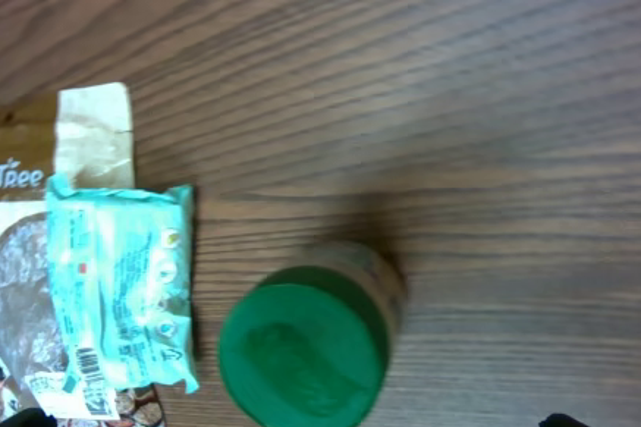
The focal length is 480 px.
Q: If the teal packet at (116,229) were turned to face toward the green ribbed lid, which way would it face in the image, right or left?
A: Right.
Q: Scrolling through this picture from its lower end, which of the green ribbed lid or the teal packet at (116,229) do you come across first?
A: The green ribbed lid.
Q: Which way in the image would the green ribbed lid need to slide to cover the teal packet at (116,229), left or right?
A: Left.
